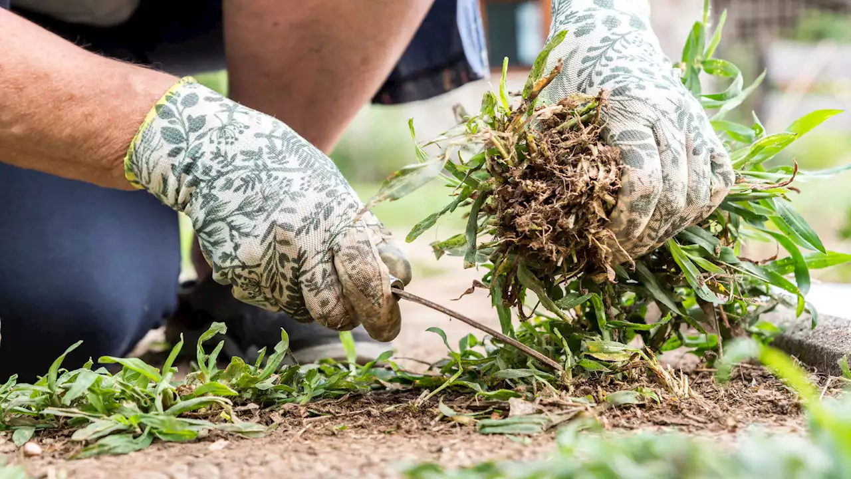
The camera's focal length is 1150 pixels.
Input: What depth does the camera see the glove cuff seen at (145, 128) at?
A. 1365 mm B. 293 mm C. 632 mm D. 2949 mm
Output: C. 632 mm
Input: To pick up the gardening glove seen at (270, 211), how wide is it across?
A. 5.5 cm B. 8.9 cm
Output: B. 8.9 cm
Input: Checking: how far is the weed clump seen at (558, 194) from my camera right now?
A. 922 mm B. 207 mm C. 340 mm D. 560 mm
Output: D. 560 mm
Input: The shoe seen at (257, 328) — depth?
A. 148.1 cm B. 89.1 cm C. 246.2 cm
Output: B. 89.1 cm
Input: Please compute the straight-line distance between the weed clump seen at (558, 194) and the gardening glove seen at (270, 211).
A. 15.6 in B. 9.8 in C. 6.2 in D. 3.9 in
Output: C. 6.2 in
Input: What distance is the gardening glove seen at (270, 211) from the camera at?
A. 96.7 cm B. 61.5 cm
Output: B. 61.5 cm
